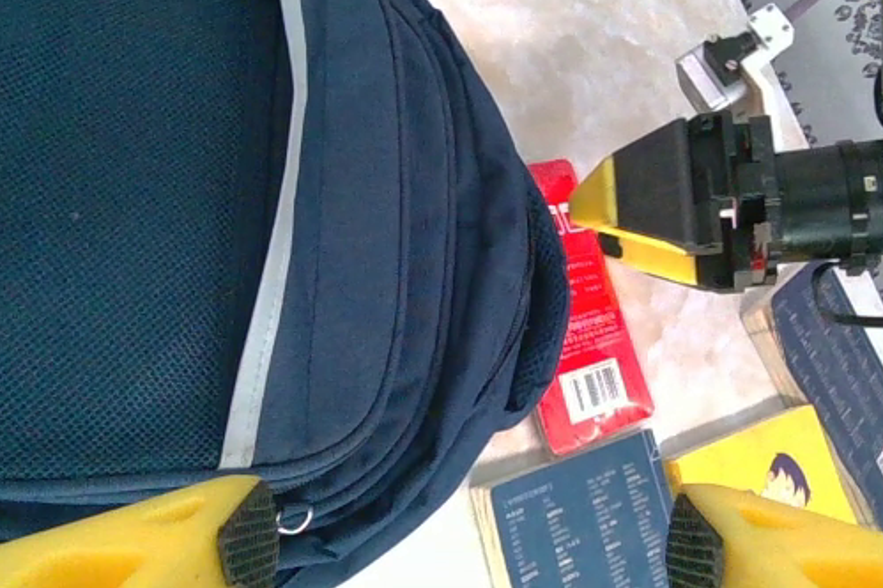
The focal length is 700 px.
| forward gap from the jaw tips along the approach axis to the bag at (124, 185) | 154 mm. |
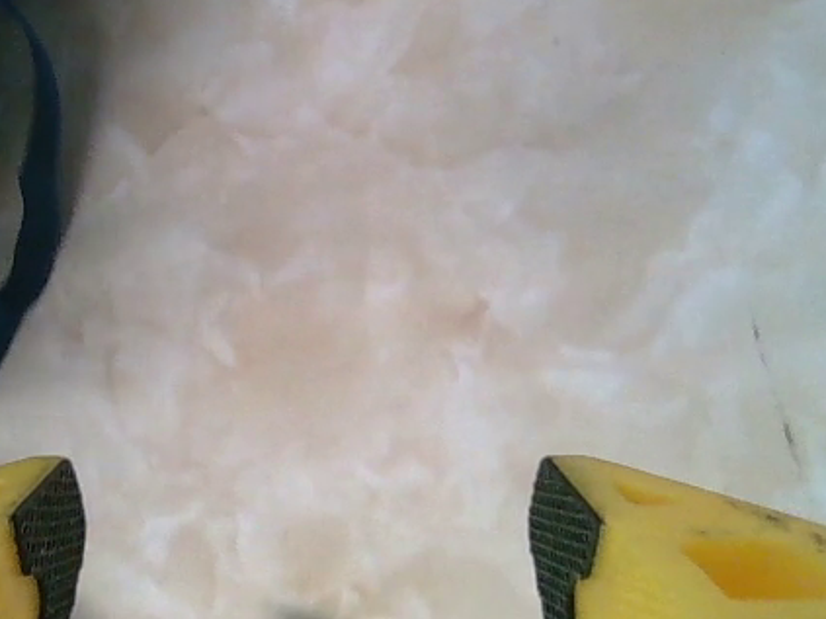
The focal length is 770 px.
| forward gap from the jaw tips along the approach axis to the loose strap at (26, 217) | 221 mm. |
